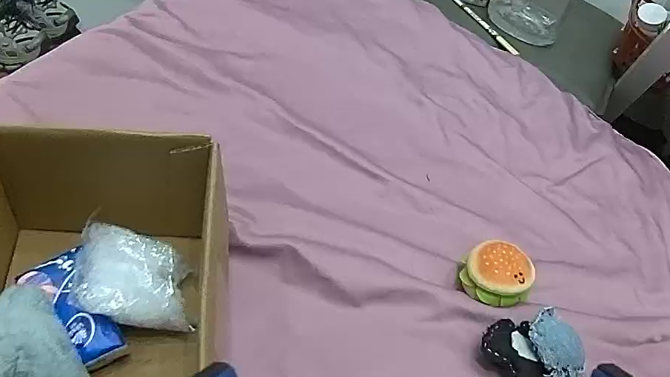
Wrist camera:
If you cut the photo in half but wanted to keep the blue packet at (x=96, y=339), which half would you keep, left or right?
left

If the blue packet at (x=96, y=339) is tapped gently on its left side as the camera sees it, so it shifts a bit, are the burger plush at (x=495, y=272) and the blue packet at (x=96, y=339) closer together or further apart afterwards?
closer together

